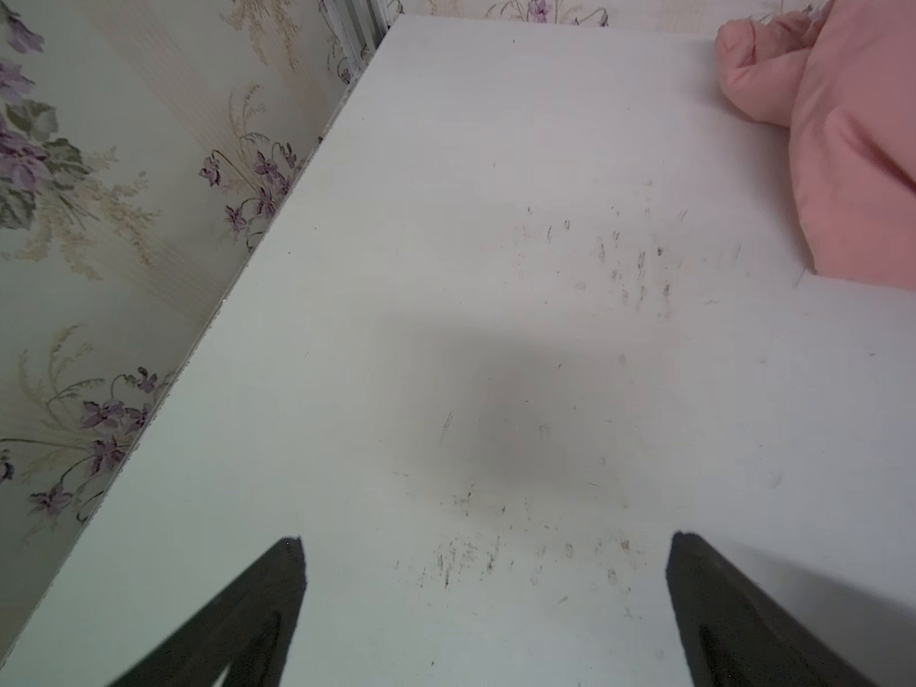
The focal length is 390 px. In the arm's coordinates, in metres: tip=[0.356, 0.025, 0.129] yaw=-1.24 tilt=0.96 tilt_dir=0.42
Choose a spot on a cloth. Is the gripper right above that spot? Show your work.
Cloth: pixel (903, 87)
Where the gripper would land: (515, 560)
Error right in the image ≈ 0.205 m
Error up in the image ≈ 0.192 m
Image right, in the arm's axes = (cos(yaw), sin(yaw)) = (cos(-1.24), sin(-1.24)) = (0.325, -0.946)
Image up, in the arm's axes = (-sin(yaw), cos(yaw)) = (0.946, 0.325)
Move = error right × image right + error up × image up = 0.205 × (0.325, -0.946) + 0.192 × (0.946, 0.325) = (0.248, -0.132) m
New position = tip + move = (0.356, 0.025) + (0.248, -0.132) = (0.604, -0.107) m
Distance to move = √(0.248² + (-0.132)²) = 0.281 m
Lined up (within 0.02 m)? 0.281 ≥ 0.02, so no
